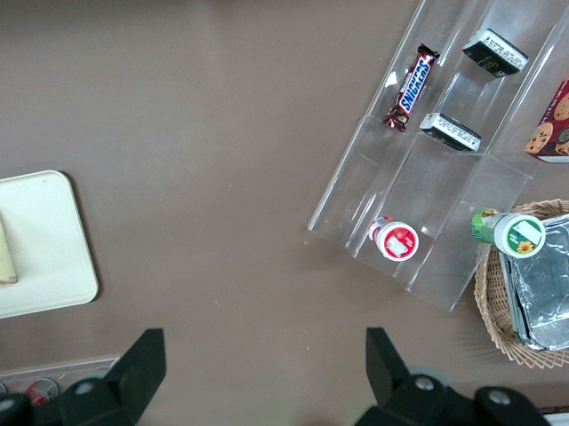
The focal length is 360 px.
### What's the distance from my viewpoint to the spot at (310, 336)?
65.8cm

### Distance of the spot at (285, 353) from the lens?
66.3cm

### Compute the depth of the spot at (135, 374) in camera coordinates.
11.5cm

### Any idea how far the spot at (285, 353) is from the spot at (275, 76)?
50.0cm

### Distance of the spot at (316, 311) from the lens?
65.1cm

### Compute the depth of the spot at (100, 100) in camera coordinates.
59.6cm

